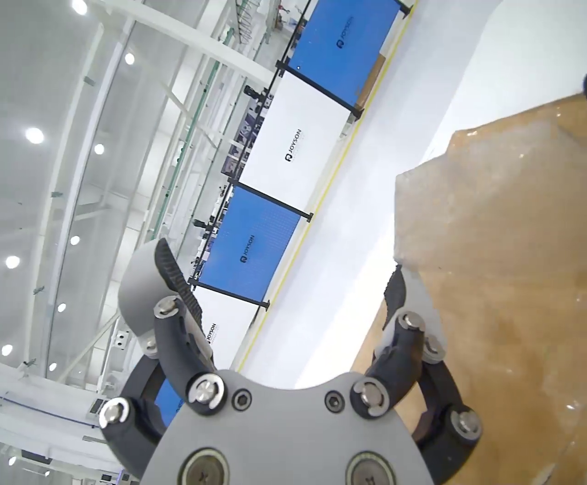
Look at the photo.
Query: in the picture how much farther away the surface at 173,107 is than the surface at 417,85
Answer in m. No need to be exact. Number only.
Result: 4.3
Query: in the picture how much farther away the surface at 272,287 is than the surface at 257,155
Answer in m. No need to be exact. Number only.
Result: 0.5
Query: in the picture how much farther away the surface at 96,367 is than the surface at 355,301
Answer in m. No need to be exact. Number only.
Result: 4.8
Query: How far apart are the surface at 257,155 and the surface at 327,140 in real space, point to point, in m? No need to be exact. Number only.
Result: 0.9
